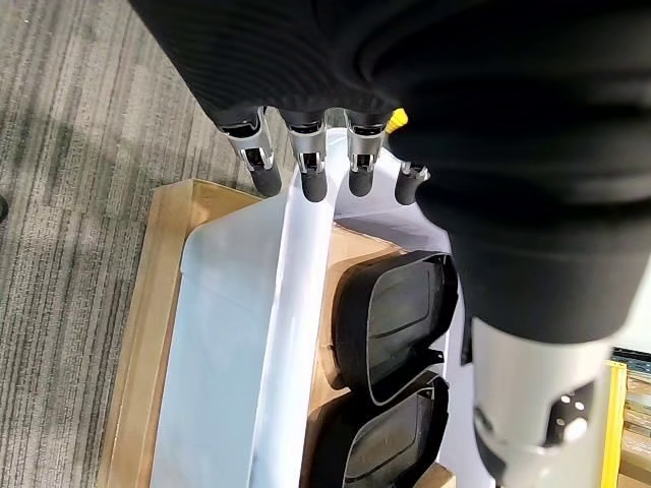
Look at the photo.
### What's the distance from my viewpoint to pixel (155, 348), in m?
Looks like 0.491 meters.

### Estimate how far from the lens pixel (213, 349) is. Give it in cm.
Around 36.7 centimeters.

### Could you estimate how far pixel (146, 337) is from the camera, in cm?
Roughly 52.2 centimeters.

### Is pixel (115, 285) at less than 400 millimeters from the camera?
no

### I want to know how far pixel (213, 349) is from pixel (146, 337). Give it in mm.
Close to 228 millimeters.

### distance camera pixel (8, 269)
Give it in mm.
Pixel (8, 269) sits about 537 millimeters away.

